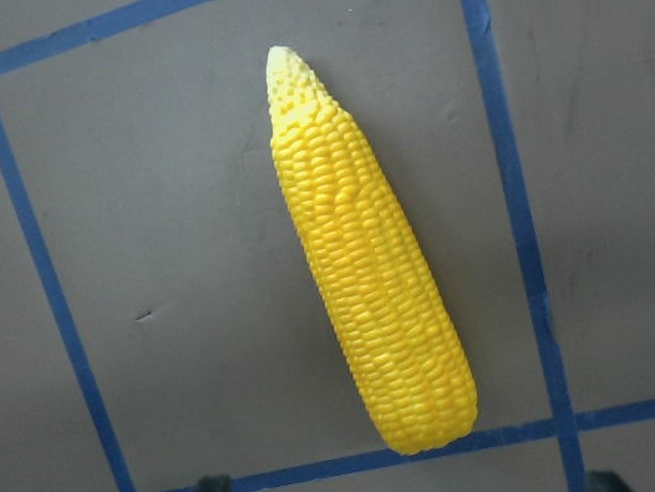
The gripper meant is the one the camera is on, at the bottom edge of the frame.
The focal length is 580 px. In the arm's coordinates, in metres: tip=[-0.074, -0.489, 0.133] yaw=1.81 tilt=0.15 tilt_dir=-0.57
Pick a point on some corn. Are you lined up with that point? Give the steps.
Corn: pixel (395, 330)
Going straight down, the gripper lands at: (409, 380)
Error right in the picture: about -0.005 m
Error up in the picture: about 0.020 m
Picture right, in the arm's axes = (cos(yaw), sin(yaw)) = (cos(1.81), sin(1.81)) = (-0.237, 0.972)
Picture up, in the arm's axes = (-sin(yaw), cos(yaw)) = (-0.972, -0.237)
Move = error right * picture right + error up * picture up = -0.005 * (-0.237, 0.972) + 0.020 * (-0.972, -0.237) = (-0.018, -0.010) m
New position = tip + move = (-0.074, -0.489) + (-0.018, -0.010) = (-0.092, -0.499) m
Length of the move = sqrt((-0.018)^2 + (-0.010)^2) = 0.021 m
Lined up (within 0.02 m)? 0.021 >= 0.02, so no
